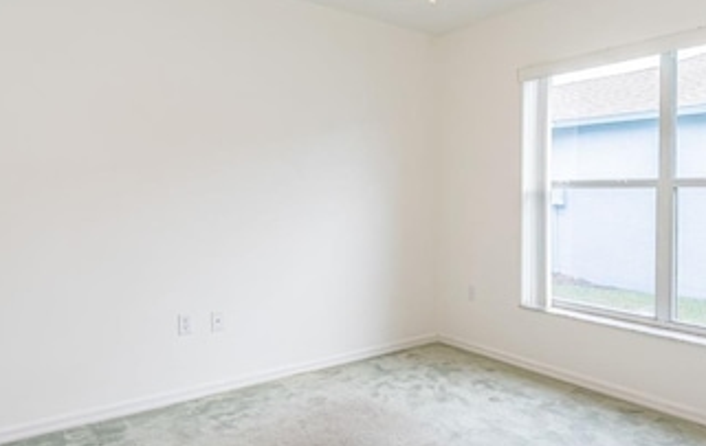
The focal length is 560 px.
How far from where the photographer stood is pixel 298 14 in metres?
3.92

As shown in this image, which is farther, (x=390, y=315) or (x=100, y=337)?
(x=390, y=315)

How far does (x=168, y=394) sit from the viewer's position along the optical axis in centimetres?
349

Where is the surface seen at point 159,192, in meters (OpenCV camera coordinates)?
(-1.08, -0.18, 3.46)

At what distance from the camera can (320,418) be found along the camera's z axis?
315 cm

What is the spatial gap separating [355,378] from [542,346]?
1304 millimetres

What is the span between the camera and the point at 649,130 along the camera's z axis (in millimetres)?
3182

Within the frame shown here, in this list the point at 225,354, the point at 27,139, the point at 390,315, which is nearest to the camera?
the point at 27,139

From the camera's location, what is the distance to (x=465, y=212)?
4.39 metres

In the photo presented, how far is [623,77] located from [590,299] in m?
1.47

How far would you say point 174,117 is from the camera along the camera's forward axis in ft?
11.5

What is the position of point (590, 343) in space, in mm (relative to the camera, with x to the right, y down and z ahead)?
(1534, 775, 3394)

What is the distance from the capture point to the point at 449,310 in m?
4.57

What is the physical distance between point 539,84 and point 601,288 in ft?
4.88

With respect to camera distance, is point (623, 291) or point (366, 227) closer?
point (623, 291)

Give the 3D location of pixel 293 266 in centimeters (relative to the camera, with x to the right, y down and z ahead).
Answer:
(-37, 31, 396)

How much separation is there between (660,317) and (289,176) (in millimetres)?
2547

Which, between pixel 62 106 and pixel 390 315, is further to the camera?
pixel 390 315

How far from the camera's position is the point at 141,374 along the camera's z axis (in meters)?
3.42

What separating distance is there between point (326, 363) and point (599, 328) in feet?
6.24

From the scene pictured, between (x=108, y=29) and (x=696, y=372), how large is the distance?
371 cm

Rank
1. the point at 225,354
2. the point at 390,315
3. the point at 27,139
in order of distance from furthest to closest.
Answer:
1. the point at 390,315
2. the point at 225,354
3. the point at 27,139

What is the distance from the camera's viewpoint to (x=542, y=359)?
3.74 meters
